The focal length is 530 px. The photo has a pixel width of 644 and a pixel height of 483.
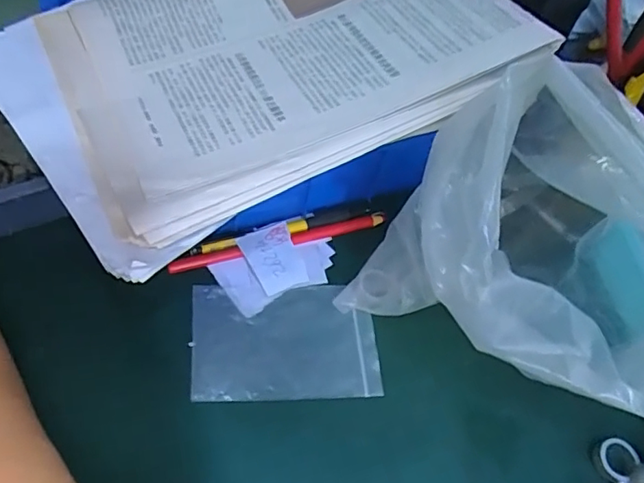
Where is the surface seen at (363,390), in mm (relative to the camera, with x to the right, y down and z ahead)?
(27, 98, 350)

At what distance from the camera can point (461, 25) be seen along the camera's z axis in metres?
0.330

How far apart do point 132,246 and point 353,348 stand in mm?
166

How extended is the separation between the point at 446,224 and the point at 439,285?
0.103 feet

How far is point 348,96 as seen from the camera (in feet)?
1.030

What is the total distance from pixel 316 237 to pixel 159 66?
162 mm

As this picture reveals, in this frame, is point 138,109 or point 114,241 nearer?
point 114,241

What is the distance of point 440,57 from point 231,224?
177mm

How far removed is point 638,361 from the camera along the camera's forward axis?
0.988ft

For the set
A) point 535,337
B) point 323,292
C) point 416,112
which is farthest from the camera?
point 323,292

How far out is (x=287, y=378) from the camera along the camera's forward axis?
345 millimetres

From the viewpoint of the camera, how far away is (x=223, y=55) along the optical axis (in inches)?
13.43

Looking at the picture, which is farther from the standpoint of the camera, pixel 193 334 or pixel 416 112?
pixel 193 334

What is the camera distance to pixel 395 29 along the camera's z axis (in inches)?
13.26

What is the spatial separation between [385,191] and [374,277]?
7.6 centimetres

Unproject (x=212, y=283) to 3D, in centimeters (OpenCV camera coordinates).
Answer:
(-7.7, 2.9, 37.0)

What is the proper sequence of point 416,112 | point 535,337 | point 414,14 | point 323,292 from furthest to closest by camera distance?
point 323,292, point 414,14, point 416,112, point 535,337

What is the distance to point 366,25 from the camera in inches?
13.61

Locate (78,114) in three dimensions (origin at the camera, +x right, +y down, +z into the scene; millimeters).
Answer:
(-153, -80, 325)

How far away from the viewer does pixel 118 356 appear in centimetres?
32.5

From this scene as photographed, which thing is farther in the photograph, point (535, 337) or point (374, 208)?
point (374, 208)

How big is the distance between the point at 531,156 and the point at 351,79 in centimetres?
11.4

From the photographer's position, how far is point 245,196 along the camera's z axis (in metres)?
0.280
